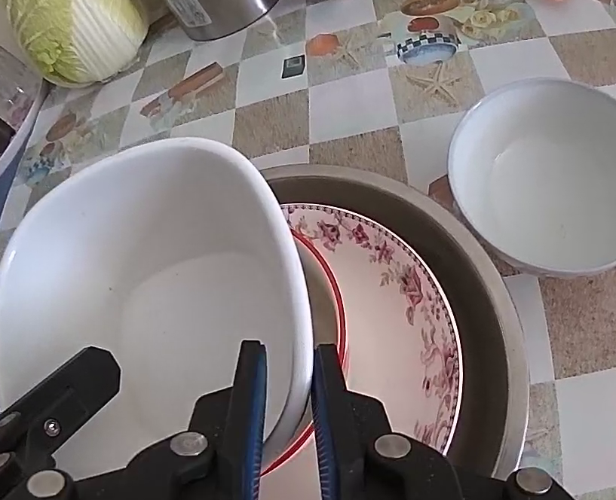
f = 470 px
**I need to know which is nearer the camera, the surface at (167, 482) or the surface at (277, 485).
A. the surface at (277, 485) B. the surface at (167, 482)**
B. the surface at (167, 482)

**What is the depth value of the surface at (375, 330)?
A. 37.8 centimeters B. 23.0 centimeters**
B. 23.0 centimeters

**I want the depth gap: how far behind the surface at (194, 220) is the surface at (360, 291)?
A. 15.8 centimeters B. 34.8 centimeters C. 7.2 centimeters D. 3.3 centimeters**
C. 7.2 centimeters

